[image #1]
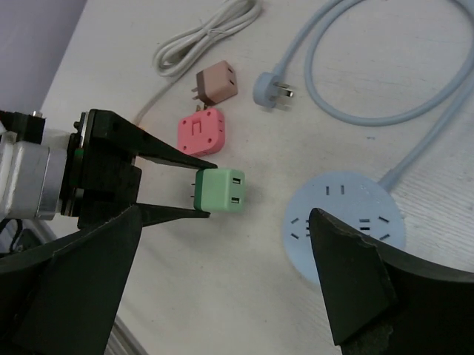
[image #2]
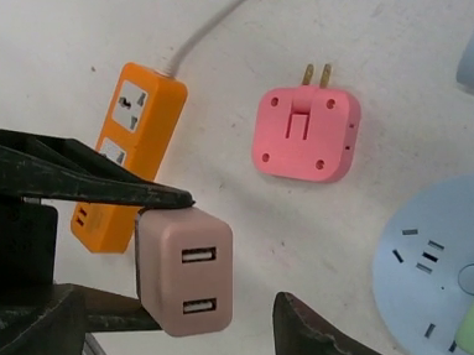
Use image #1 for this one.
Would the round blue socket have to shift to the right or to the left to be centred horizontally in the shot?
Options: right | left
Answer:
left
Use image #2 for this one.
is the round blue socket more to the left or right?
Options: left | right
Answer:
right
